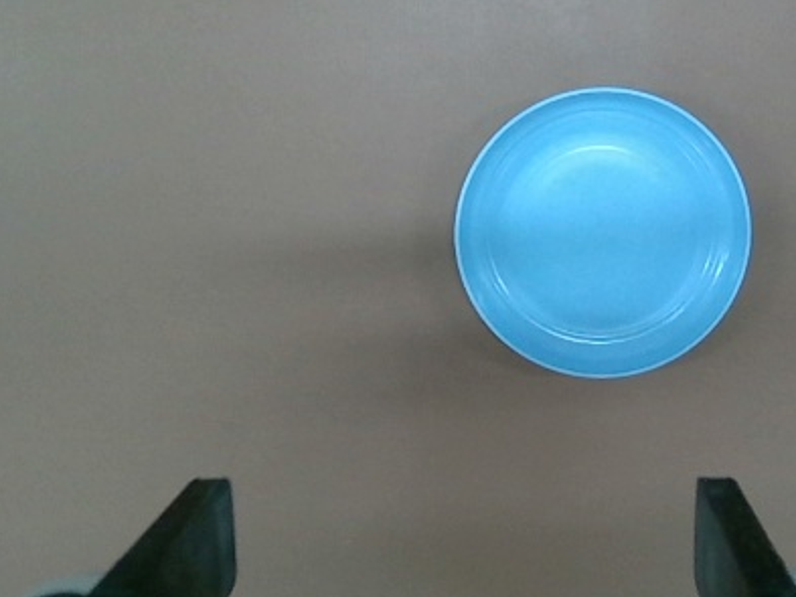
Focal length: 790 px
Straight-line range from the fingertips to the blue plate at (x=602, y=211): 389 mm.
